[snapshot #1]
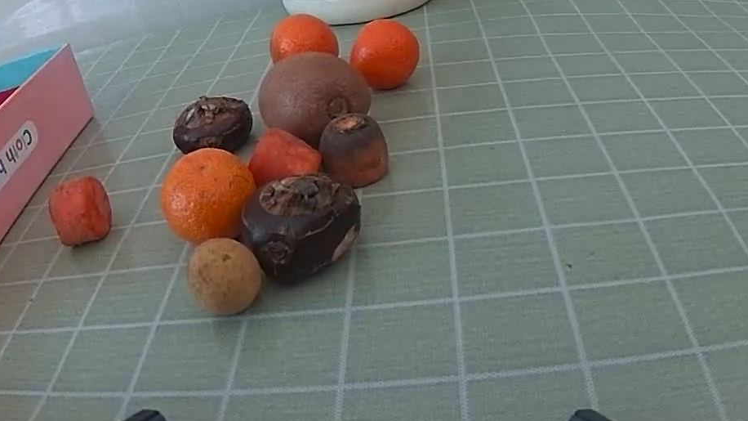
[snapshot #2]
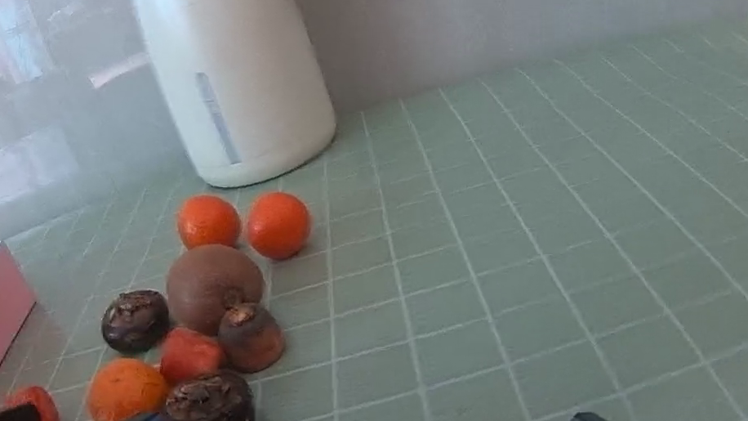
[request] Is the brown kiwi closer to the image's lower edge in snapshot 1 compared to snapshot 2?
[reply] no
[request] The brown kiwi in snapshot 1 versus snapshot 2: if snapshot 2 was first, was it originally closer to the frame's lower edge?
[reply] yes
